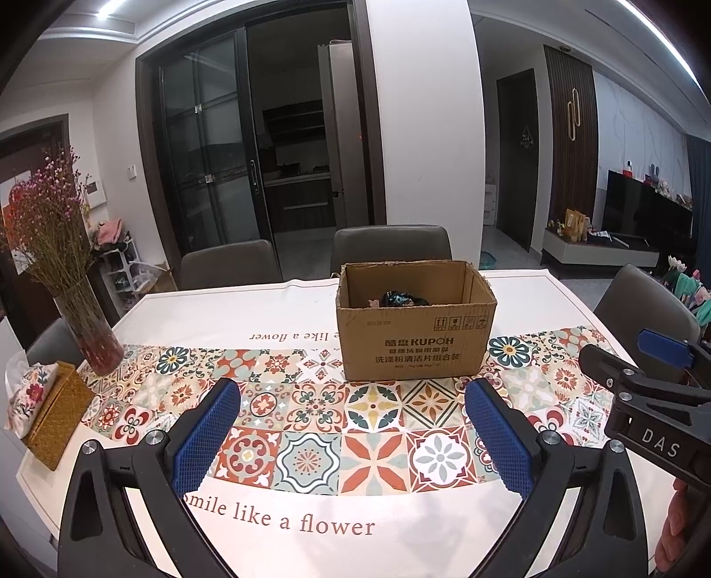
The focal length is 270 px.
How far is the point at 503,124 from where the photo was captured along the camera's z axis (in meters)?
2.589

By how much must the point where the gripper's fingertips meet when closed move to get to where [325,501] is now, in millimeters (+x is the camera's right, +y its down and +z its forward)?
(-33, 216, 147)

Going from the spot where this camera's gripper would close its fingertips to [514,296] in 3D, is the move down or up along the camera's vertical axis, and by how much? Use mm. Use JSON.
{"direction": "up", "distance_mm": 50}

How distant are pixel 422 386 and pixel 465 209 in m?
1.325

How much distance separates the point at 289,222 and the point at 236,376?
3264mm

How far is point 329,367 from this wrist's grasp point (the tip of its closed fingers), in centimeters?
37.1

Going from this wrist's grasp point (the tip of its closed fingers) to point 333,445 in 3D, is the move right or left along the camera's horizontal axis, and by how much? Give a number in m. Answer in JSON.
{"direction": "left", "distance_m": 0.027}

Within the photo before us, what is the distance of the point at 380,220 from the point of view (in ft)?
4.947

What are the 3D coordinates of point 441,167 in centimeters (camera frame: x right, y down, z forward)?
(48.7, -73.9, 131.7)

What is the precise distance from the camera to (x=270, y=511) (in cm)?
26.3

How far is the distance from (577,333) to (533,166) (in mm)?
2720

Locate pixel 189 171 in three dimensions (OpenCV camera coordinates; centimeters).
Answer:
(-108.5, -87.3, 144.1)

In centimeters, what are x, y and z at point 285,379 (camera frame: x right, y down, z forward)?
(-12.0, 13.8, 47.1)

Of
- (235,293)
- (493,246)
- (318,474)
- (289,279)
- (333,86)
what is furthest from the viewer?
(493,246)

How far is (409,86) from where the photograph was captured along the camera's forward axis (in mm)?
1078

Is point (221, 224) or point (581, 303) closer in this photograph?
point (581, 303)

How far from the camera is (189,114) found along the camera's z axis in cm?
121.8

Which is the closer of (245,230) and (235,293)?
(235,293)

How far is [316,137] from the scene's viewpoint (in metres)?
3.142

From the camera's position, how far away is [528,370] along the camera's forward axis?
416mm

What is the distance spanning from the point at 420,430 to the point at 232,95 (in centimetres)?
184.6

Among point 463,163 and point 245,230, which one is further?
point 245,230

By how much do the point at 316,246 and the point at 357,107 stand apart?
185.9 centimetres

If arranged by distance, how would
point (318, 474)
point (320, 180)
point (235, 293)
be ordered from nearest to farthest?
1. point (318, 474)
2. point (235, 293)
3. point (320, 180)

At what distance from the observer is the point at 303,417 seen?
39.6 cm

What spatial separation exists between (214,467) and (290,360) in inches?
9.94

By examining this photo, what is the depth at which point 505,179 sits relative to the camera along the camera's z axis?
287.1cm
